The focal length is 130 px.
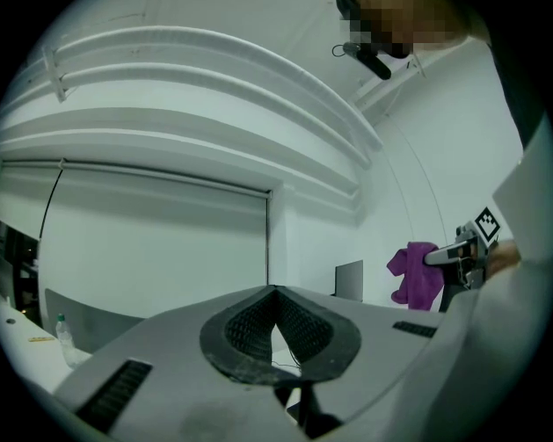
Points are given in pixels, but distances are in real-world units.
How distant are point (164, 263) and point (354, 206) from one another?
1.822 metres

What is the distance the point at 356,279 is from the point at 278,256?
582 mm

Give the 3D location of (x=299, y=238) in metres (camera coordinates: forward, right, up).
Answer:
(0.887, 0.155, -0.120)

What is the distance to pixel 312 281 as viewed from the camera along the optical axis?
85.6 cm

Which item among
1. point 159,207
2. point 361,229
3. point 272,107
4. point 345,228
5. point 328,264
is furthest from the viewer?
point 361,229

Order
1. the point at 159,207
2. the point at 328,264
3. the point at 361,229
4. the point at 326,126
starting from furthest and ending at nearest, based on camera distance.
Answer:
the point at 361,229 > the point at 328,264 > the point at 326,126 > the point at 159,207

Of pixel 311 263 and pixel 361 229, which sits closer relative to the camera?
pixel 311 263

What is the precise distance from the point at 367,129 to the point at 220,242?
1.217m

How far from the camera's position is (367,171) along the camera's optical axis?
54.08 inches

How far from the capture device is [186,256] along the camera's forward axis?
2.182 feet

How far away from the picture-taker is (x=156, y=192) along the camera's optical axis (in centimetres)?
64.3

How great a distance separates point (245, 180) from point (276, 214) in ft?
1.066

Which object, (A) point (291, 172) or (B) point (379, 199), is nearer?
(A) point (291, 172)

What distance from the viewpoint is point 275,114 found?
36.53 inches

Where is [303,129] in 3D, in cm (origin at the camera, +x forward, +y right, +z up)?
(108.1, 25.5, 85.6)

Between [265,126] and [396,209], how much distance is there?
1448 millimetres

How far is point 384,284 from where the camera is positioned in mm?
1041

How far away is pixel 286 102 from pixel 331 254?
43.04 inches

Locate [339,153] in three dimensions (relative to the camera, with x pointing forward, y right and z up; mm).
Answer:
(1361, 737, 791)

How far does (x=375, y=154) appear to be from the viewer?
1319mm

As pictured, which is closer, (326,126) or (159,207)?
(159,207)

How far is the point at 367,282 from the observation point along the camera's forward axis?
46.51 inches

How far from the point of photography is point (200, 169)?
2.395ft
